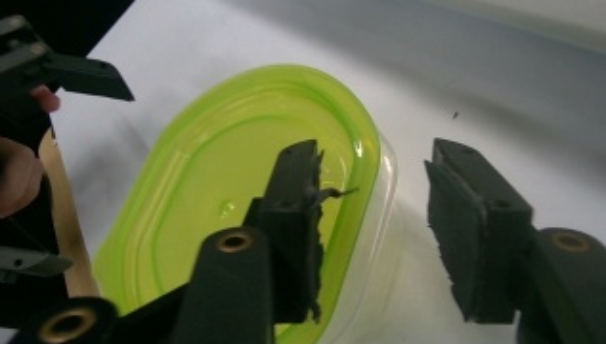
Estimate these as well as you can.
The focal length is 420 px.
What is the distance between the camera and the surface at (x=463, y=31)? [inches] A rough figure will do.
7 inches
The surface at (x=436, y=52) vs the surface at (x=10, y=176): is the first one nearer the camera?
yep
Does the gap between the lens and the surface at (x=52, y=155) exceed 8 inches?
yep
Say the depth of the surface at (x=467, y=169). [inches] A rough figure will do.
3 inches
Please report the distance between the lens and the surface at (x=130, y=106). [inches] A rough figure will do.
13 inches
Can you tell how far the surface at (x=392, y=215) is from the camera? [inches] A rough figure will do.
7 inches
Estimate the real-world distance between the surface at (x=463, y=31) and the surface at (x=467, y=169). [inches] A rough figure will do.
5 inches
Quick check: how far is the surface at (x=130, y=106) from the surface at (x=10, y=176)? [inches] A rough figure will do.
4 inches
